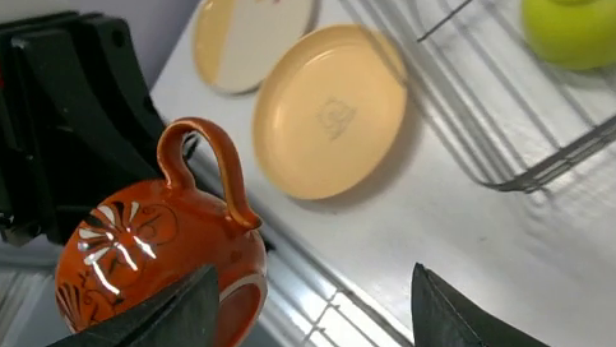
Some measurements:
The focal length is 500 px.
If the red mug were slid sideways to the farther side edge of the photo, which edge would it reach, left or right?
right
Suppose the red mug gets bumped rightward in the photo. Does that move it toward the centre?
yes
